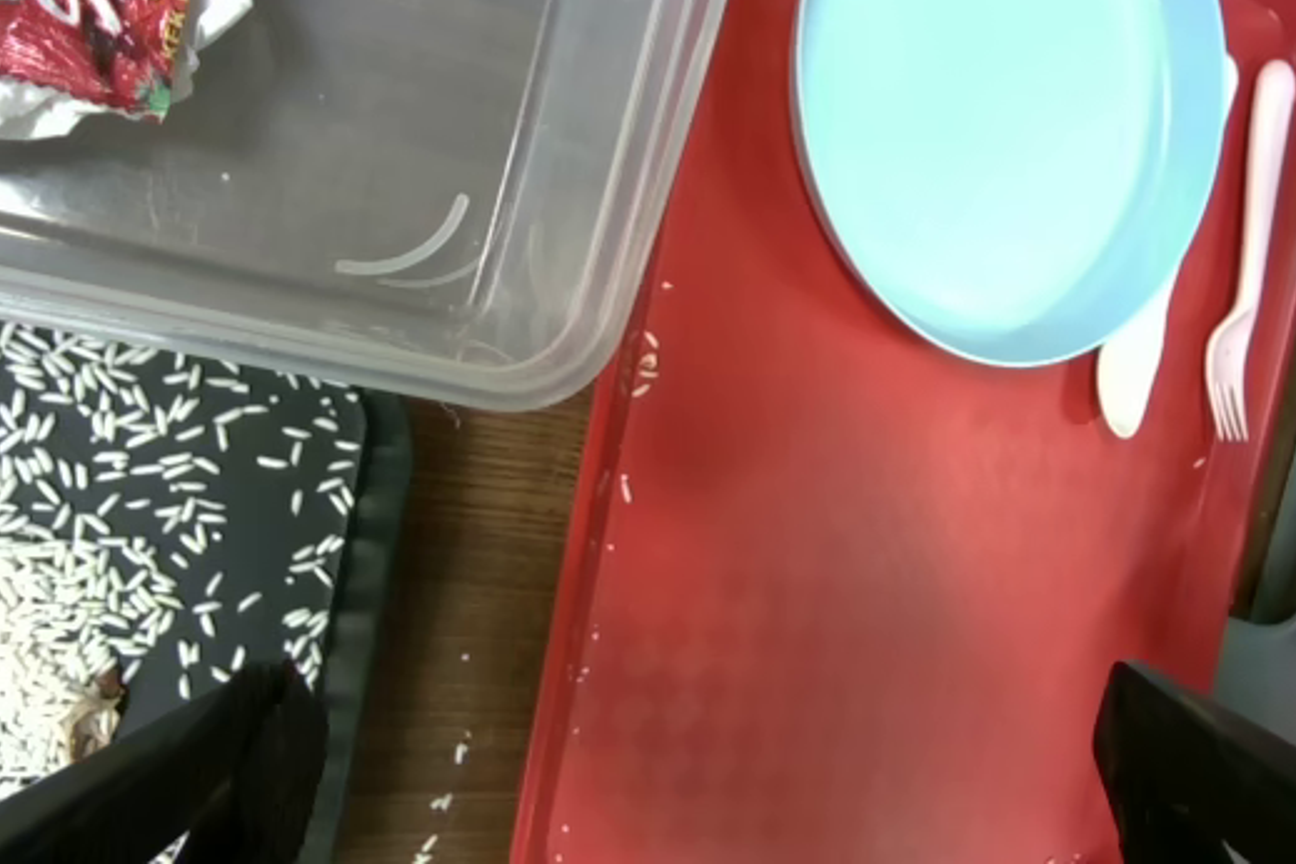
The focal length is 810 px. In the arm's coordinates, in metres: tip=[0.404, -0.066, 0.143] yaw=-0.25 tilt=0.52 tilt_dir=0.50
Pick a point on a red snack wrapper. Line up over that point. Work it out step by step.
Red snack wrapper: pixel (61, 26)
Going straight down, the gripper lands at: (500, 478)
Offset right in the picture ≈ -0.089 m
Offset up in the picture ≈ 0.102 m
Picture right, in the arm's axes = (cos(yaw), sin(yaw)) = (cos(-0.25), sin(-0.25)) = (0.969, -0.247)
Picture up, in the arm's axes = (-sin(yaw), cos(yaw)) = (0.247, 0.969)
Move = offset right × picture right + offset up × picture up = -0.089 × (0.969, -0.247) + 0.102 × (0.247, 0.969) = (-0.061, 0.121) m
Target = tip + move = (0.404, -0.066) + (-0.061, 0.121) = (0.343, 0.055) m
Length of the move = √((-0.061)² + 0.121²) = 0.136 m
Already lined up (within 0.02 m)? 0.136 ≥ 0.02, so no
